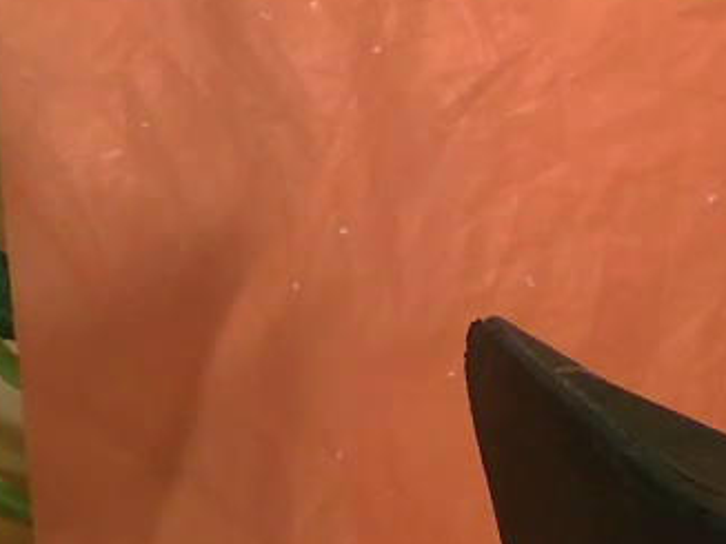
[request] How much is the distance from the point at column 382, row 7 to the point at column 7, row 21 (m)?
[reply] Estimated: 0.09m.
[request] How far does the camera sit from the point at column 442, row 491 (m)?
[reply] Maybe 0.26m.
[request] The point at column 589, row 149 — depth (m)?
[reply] 0.25m, roughly.
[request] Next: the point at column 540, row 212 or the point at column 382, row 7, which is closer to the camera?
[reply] Going with the point at column 382, row 7.
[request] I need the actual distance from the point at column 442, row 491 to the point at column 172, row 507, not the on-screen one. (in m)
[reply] About 0.08m.
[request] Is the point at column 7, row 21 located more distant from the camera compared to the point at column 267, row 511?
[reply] No.
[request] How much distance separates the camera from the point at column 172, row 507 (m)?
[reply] 0.22m, roughly.
